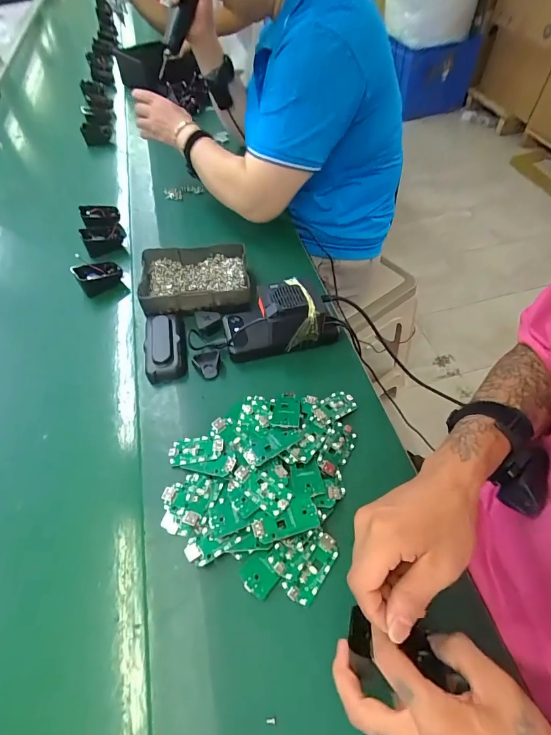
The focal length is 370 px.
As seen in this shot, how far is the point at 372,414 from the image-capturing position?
0.466 metres

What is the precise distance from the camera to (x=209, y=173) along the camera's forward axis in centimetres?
63.5

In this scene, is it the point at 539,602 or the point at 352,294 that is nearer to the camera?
the point at 539,602

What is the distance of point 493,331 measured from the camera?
1552 mm

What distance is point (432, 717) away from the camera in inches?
9.24

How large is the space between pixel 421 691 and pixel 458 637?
5.1 cm

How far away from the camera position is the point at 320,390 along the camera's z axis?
47.9cm

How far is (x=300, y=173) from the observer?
0.600 m

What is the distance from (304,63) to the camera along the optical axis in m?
0.536

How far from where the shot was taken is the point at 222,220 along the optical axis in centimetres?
70.5

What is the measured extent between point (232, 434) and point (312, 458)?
94 mm

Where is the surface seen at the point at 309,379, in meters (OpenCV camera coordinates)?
(0.045, 0.016, 0.496)

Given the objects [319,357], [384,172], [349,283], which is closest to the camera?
[319,357]

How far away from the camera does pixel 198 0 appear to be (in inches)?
28.31

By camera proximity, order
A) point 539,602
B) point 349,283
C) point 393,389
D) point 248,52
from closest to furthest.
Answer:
point 539,602, point 349,283, point 393,389, point 248,52

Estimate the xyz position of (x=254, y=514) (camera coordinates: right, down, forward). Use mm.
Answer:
(-20, 145, 372)

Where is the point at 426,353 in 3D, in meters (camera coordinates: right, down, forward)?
(0.558, -0.053, 1.382)

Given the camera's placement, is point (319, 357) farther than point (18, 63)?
No

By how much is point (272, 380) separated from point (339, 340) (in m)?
0.115

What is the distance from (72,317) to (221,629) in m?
0.517

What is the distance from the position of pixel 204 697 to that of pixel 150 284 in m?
0.493

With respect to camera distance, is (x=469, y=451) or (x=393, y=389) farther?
(x=393, y=389)

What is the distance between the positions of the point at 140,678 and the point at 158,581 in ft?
0.232
